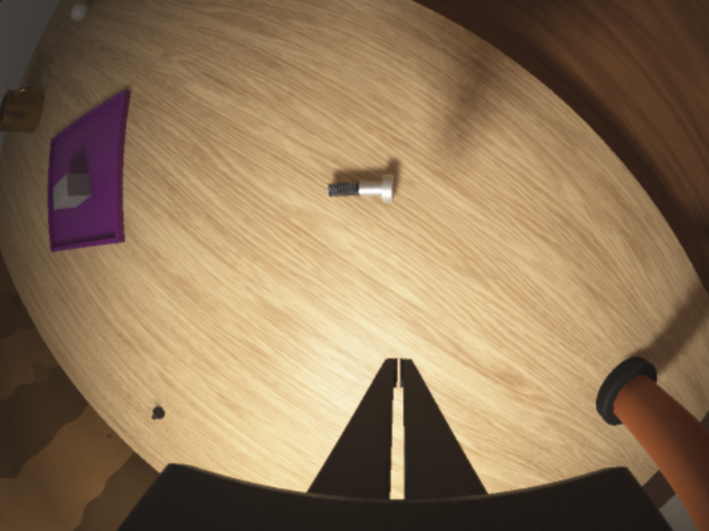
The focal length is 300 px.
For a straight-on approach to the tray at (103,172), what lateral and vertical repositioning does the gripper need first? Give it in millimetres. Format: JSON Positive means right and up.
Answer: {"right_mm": -379, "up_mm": 152}
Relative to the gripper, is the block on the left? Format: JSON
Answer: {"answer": true}
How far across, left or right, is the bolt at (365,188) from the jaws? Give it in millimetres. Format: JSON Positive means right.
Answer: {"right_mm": -26}
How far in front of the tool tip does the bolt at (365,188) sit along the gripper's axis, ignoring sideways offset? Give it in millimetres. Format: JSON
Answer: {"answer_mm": 106}
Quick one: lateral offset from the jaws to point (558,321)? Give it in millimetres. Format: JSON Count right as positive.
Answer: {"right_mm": 156}
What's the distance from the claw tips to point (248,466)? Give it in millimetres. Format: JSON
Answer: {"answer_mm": 351}
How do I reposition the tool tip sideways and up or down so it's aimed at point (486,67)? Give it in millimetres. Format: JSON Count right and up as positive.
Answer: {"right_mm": 78, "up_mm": 207}
